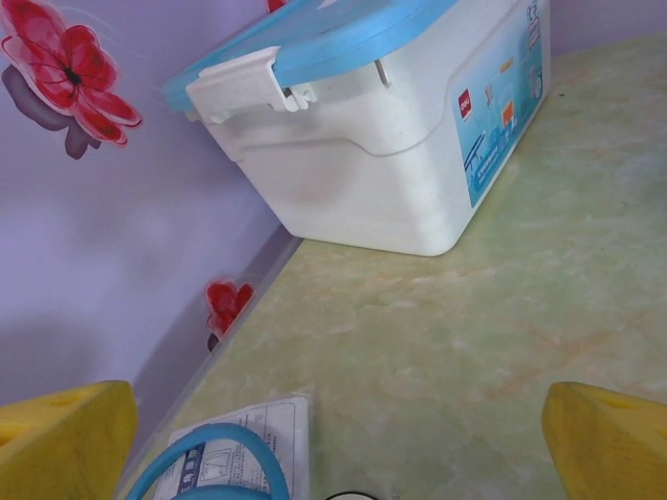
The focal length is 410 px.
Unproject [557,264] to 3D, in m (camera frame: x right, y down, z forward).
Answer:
(0.147, 0.009, 0.268)

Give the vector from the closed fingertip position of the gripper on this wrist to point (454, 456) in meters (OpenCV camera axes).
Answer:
(0.061, 0.076, 0.112)

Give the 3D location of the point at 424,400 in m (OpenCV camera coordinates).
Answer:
(0.053, 0.087, 0.236)

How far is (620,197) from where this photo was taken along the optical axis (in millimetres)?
288

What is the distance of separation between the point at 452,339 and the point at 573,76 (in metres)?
0.358

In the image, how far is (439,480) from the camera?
0.201 m

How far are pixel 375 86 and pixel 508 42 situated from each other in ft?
0.543

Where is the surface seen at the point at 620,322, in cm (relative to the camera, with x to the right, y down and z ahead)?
(15.8, 4.0, 22.2)

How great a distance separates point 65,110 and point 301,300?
23.8 centimetres

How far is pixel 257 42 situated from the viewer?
0.951 feet

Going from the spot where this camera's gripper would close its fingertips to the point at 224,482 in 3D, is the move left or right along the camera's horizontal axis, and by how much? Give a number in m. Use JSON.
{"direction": "left", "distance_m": 0.061}

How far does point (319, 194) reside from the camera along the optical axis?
33.2 centimetres

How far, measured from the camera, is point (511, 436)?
0.202m

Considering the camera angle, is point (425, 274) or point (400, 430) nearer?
point (400, 430)

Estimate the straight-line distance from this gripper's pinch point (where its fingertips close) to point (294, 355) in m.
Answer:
0.218

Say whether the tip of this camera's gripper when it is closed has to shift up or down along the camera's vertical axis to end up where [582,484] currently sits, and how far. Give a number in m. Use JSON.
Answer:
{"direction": "down", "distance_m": 0.017}

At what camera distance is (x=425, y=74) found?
23.4cm

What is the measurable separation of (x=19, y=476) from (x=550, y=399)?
0.331 feet

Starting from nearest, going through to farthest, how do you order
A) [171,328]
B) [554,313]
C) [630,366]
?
[630,366]
[554,313]
[171,328]

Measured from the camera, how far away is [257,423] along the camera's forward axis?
244 mm

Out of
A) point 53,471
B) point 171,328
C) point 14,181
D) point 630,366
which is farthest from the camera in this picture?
point 171,328

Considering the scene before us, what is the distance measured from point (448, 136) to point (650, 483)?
0.237 metres

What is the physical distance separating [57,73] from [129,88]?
0.055 m

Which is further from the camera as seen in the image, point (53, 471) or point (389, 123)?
point (389, 123)

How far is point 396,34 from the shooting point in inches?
7.65

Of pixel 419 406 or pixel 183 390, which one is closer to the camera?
pixel 419 406

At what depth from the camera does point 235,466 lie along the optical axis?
0.228m
